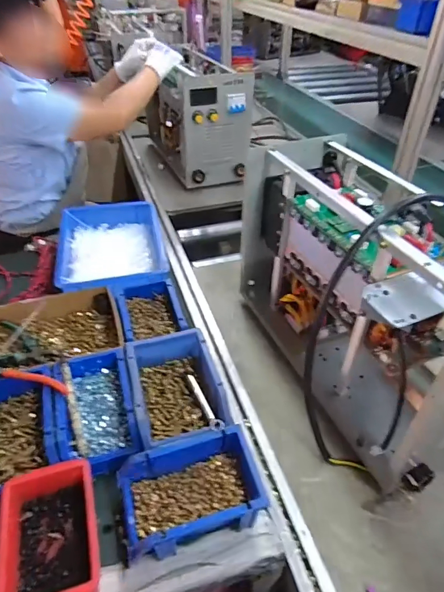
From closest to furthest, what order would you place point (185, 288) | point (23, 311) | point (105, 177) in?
point (23, 311), point (185, 288), point (105, 177)

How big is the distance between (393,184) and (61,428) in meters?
0.568

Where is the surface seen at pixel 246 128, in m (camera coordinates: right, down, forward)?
(0.069, -0.480, 1.169)

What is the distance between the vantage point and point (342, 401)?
2.104 ft

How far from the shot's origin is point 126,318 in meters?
0.688

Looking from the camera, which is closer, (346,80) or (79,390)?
(79,390)

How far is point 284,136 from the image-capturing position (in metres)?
1.557

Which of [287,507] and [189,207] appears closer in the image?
[287,507]

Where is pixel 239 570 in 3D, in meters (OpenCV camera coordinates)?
(0.020, 0.312, 0.464)

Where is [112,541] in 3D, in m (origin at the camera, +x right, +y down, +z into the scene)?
(-0.129, 0.288, 0.481)

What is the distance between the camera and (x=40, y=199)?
1.154 meters

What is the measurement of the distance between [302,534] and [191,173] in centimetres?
94.5

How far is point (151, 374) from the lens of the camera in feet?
2.082

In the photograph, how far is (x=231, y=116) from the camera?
1.133 meters

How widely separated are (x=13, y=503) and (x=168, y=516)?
6.93 inches

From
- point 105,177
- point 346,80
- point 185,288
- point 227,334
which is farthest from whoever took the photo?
point 346,80

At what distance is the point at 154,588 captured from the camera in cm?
44.4

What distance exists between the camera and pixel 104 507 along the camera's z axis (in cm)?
51.7

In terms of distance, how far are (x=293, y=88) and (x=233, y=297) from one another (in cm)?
167.8

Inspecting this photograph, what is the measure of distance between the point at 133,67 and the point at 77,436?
43.78 inches

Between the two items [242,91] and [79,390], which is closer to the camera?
[79,390]

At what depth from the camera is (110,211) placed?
100.0 cm

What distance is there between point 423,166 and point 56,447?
1.366 meters
